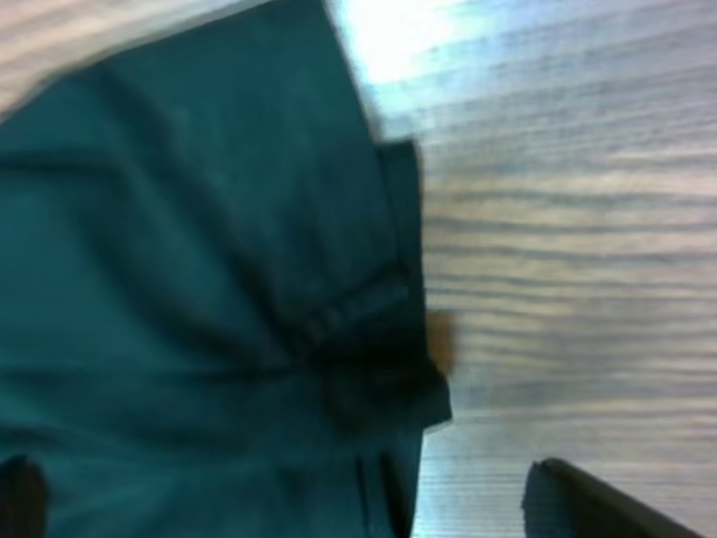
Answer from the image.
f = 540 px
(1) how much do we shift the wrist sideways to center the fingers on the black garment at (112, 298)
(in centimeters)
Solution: 6.3 to the left
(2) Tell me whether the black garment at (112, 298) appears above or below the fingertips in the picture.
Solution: above
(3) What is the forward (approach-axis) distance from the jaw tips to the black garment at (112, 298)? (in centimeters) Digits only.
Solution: 10.2
